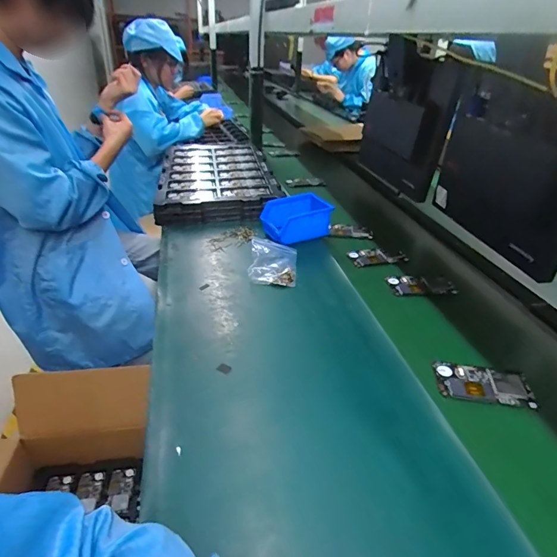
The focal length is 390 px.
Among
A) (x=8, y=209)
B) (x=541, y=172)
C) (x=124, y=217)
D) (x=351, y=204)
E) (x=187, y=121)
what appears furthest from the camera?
(x=187, y=121)

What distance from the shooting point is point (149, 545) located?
1.001 ft

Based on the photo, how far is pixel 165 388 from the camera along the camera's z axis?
0.52m

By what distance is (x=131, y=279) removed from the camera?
1097mm

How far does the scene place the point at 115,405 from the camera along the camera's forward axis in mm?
1101

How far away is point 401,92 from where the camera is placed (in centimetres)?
104.4

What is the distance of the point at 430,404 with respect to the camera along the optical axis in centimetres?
50.8

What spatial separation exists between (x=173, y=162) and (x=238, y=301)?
2.360ft

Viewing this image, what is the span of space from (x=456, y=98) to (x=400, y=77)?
0.663 feet

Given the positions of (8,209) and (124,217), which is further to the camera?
(124,217)

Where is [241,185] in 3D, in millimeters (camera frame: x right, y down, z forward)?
(-103, -260, 1107)

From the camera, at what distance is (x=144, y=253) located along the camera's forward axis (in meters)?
1.31

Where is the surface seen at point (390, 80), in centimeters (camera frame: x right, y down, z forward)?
(30.7, -54.1, 107.6)

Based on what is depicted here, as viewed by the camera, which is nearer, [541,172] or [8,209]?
[541,172]

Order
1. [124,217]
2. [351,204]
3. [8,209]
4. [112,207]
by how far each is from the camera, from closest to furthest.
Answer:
1. [8,209]
2. [112,207]
3. [124,217]
4. [351,204]

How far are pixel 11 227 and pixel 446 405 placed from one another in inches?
38.61

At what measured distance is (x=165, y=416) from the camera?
1.582 feet

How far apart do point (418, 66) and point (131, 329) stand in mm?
997

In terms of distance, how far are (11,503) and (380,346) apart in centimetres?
47.7

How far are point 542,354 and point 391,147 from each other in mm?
671

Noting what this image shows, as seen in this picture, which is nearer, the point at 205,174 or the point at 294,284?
the point at 294,284

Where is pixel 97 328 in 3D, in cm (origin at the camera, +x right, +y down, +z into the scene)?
(-49.2, 13.5, 107.2)

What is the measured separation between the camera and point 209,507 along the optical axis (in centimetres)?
40.0
